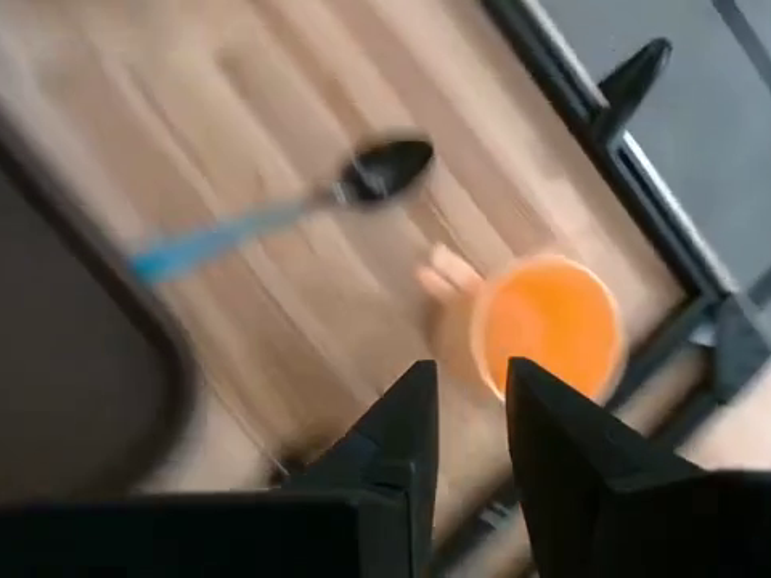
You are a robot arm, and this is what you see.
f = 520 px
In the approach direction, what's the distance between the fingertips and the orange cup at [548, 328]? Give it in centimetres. Approx. 17.6 cm.
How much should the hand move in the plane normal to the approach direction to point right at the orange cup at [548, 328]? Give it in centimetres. Right: 6.3 cm, down: 6.9 cm.
